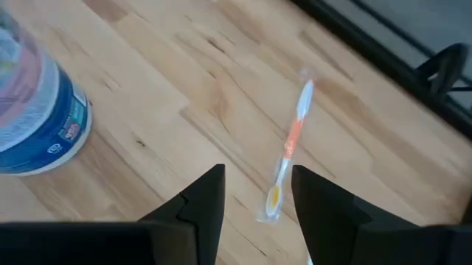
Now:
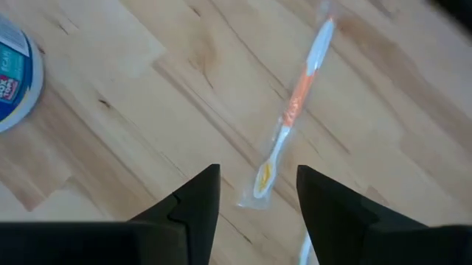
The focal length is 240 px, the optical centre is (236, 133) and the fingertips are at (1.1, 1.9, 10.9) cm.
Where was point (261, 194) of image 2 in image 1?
[272, 213]
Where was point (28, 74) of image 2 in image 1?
[84, 120]
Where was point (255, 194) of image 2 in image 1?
[267, 213]
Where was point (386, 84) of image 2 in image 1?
[354, 125]
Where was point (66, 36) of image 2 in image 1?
[111, 92]
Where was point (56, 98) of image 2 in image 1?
[100, 139]
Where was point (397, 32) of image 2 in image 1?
[357, 89]
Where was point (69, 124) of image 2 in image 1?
[111, 161]
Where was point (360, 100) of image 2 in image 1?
[338, 137]
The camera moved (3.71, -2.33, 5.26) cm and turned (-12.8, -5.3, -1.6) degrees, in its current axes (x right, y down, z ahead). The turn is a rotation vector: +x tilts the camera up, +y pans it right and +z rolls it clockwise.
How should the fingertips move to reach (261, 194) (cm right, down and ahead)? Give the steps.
In image 1: (272, 213)
Lens distortion: small
Corrected for the turn = (272, 213) rotated by (12.8, 5.3, 1.6) degrees = (291, 159)
Parallax in y = 159 - 194 = -35 px
Pixels from centre = 159 - 133 = 26 px
Depth = (focal length * move down - pixels from centre * move ahead) / parallax = (240 * (-2.33) - 26 * 5.26) / (-35) = (-559.2 - 136.76) / (-35) = -695.96 / (-35) = 19.9 cm
Right of the camera = (x - centre x) * depth / focal length = (261 - 236) * 19.9 / 240 = 2.1 cm
Down from the camera = (y - centre y) * depth / focal length = (194 - 133) * 19.9 / 240 = 5.1 cm
Offset = (right, down, depth) - fingertips = (2.1, 5.1, 19.9) - (1.1, 1.9, 10.9) = (1.0, 3.2, 9.0) cm
Would closing now pinch that exact spot? no
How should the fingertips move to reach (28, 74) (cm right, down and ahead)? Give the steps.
In image 1: (84, 120)
Lens distortion: small
Corrected for the turn = (84, 120) rotated by (12.8, 5.3, 1.6) degrees = (110, 63)
Parallax in x = 110 - 28 = 82 px
Pixels from centre = 110 - 236 = -126 px
Depth = (focal length * move right - pixels from centre * move ahead) / parallax = (240 * 3.71 - (-126) * 5.26) / 82 = (890.4 - (-662.76)) / 82 = 1553.16 / 82 = 18.9 cm
Right of the camera = (x - centre x) * depth / focal length = (28 - 236) * 18.9 / 240 = -16.4 cm
Down from the camera = (y - centre y) * depth / focal length = (74 - 133) * 18.9 / 240 = -4.6 cm
Offset = (right, down, depth) - fingertips = (-16.4, -4.6, 18.9) - (1.1, 1.9, 10.9) = (-17.5, -6.5, 8.0) cm
Would closing now pinch that exact spot? no
